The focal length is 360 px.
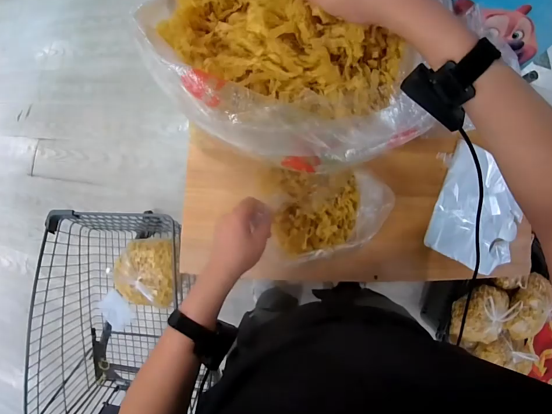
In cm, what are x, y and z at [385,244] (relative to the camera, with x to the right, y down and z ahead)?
(23.1, 8.1, 73.2)

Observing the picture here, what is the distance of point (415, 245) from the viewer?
72.5 cm

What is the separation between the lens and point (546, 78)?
5.622 feet

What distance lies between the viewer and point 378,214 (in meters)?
0.573

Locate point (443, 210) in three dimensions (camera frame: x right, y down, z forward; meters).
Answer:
(0.359, 0.011, 0.708)

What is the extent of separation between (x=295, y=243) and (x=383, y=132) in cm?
33.0

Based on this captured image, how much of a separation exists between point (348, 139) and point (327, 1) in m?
0.145

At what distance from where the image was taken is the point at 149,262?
88.2 cm

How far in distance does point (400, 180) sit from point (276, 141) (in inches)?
18.28

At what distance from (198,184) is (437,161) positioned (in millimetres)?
513

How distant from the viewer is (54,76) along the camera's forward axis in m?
1.610

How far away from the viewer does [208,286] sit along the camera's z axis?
17.06 inches

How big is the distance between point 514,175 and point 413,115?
5.27 inches

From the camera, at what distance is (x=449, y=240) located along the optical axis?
0.703 m

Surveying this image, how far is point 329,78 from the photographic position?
385 millimetres

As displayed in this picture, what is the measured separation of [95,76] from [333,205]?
1496mm

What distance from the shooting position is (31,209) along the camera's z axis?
1504 mm

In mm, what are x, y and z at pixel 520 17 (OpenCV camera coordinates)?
(502, -375, 526)
